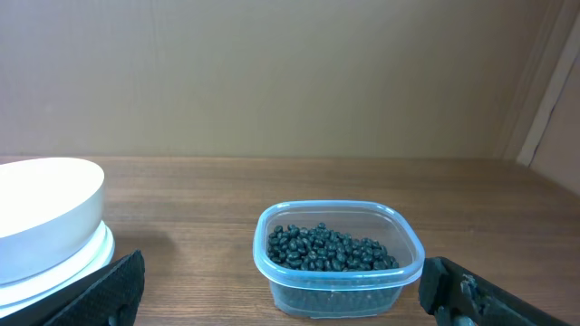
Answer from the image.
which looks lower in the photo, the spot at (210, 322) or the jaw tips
the spot at (210, 322)
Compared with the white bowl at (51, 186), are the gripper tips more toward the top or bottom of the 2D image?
bottom
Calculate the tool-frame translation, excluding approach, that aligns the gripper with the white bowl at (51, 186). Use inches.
left 11.7 inches and down 4.2 inches
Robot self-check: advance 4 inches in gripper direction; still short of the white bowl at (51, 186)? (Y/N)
Y
